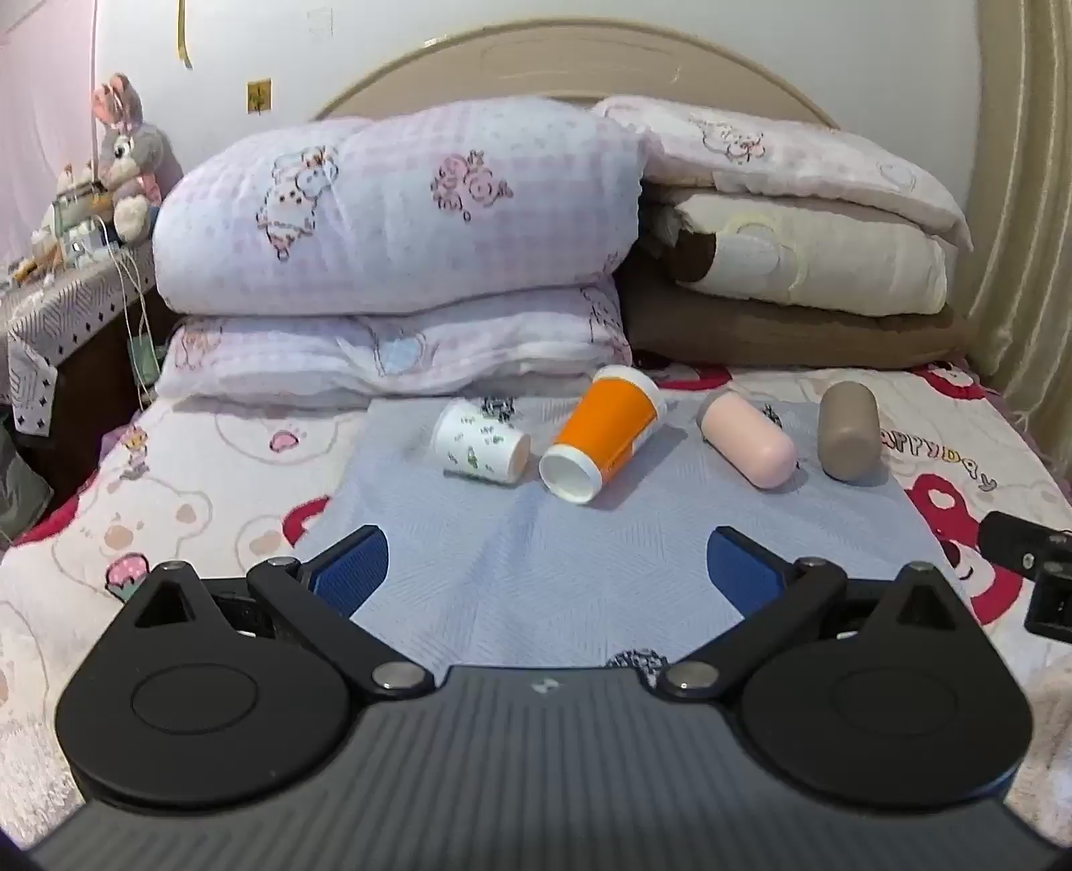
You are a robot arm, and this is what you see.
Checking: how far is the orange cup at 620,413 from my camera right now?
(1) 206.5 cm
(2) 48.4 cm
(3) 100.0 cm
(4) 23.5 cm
(2)

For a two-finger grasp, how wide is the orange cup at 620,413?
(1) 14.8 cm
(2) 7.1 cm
(2)

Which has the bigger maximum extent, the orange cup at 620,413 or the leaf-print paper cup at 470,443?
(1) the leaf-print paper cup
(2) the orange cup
(2)

